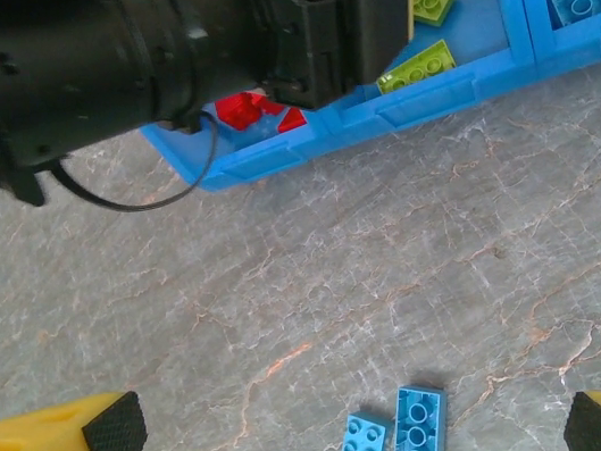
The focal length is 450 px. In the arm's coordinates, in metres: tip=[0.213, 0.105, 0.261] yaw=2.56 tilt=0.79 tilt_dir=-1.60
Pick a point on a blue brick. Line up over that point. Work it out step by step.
Blue brick: at (419, 407)
Where the gripper would land: (523, 356)
Gap right in the picture ≈ -0.072 m
Gap up in the picture ≈ -0.036 m
Picture right, in the arm's axes = (cos(yaw), sin(yaw)) = (cos(2.56), sin(2.56)) = (-0.836, 0.549)
Picture up, in the arm's axes = (-sin(yaw), cos(yaw)) = (-0.549, -0.836)
Move = gap right · picture right + gap up · picture up = -0.072 · (-0.836, 0.549) + (-0.036) · (-0.549, -0.836) = (0.080, -0.009) m
Target = tip + move = (0.213, 0.105) + (0.080, -0.009) = (0.293, 0.096) m
Distance to move = √(0.080² + (-0.009)²) = 0.081 m
Lined up already (within 0.02 m)? 0.081 ≥ 0.02, so no
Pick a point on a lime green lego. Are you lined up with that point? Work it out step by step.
Lime green lego: at (434, 60)
Where the gripper would land: (523, 356)
Gap right in the picture ≈ -0.047 m
Gap up in the picture ≈ 0.232 m
Picture right, in the arm's axes = (cos(yaw), sin(yaw)) = (cos(2.56), sin(2.56)) = (-0.836, 0.549)
Picture up, in the arm's axes = (-sin(yaw), cos(yaw)) = (-0.549, -0.836)
Move = gap right · picture right + gap up · picture up = -0.047 · (-0.836, 0.549) + 0.232 · (-0.549, -0.836) = (-0.088, -0.220) m
Target = tip + move = (0.213, 0.105) + (-0.088, -0.220) = (0.125, -0.115) m
Distance to move = √((-0.088)² + (-0.220)²) = 0.237 m
Lined up (within 0.02 m)? 0.237 ≥ 0.02, so no
